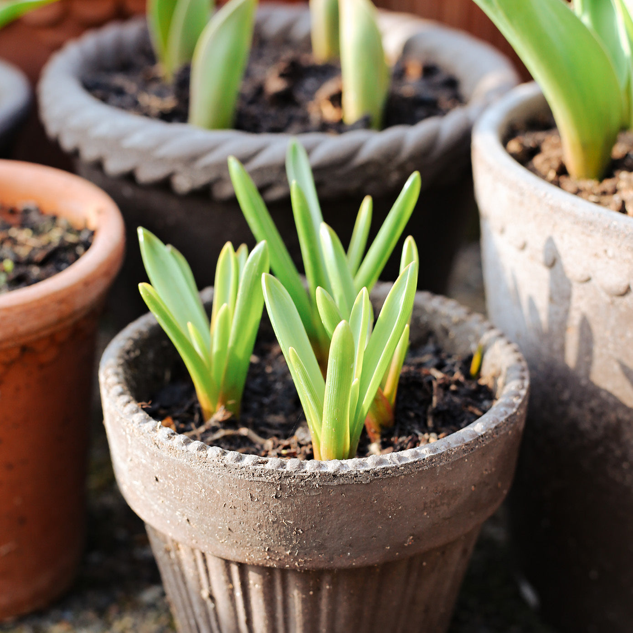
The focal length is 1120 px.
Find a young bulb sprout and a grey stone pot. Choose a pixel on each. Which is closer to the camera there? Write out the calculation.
Young bulb sprout: at (332, 265), depth ~ 35.4 cm
Grey stone pot: at (342, 164), depth ~ 44.7 cm
Depths: 35.4 < 44.7
Closer: young bulb sprout
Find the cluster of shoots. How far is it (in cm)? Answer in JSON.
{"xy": [296, 311], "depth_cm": 33.6}
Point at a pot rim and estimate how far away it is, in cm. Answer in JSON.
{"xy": [333, 466], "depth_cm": 32.2}
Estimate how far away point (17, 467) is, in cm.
42.0
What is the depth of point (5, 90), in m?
0.56
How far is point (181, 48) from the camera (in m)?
0.55
